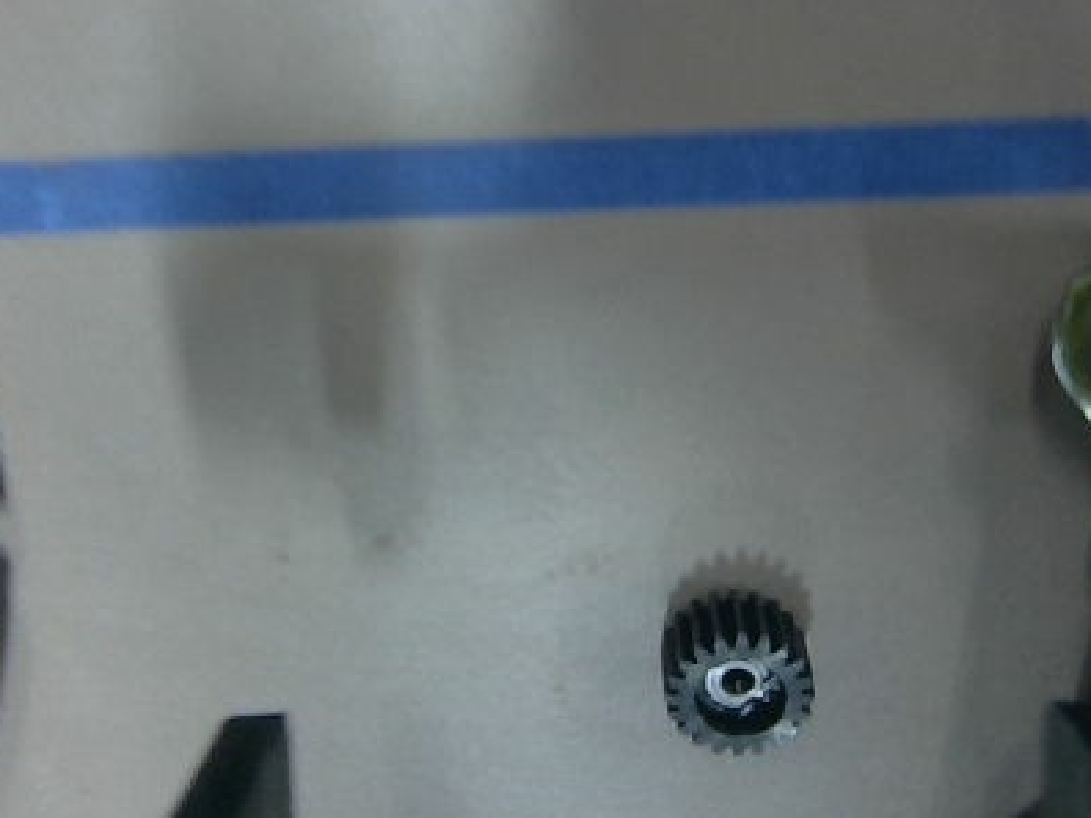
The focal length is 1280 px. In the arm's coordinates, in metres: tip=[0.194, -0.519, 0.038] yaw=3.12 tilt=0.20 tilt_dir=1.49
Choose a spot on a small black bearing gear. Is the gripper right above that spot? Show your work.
Small black bearing gear: pixel (739, 689)
Spot straight below the gripper: (648, 616)
Offset right in the picture ~ 0.013 m
Offset up in the picture ~ -0.009 m
Picture right, in the arm's axes = (cos(yaw), sin(yaw)) = (cos(3.12), sin(3.12)) = (-1.000, 0.022)
Picture up, in the arm's axes = (-sin(yaw), cos(yaw)) = (-0.022, -1.000)
Move = offset right * picture right + offset up * picture up = 0.013 * (-1.000, 0.022) + (-0.009) * (-0.022, -1.000) = (-0.013, 0.009) m
New position = tip + move = (0.194, -0.519) + (-0.013, 0.009) = (0.181, -0.510) m
Length of the move = sqrt((-0.013)**2 + 0.009**2) = 0.016 m
Lined up (within 0.02 m)? 0.016 < 0.02, so yes
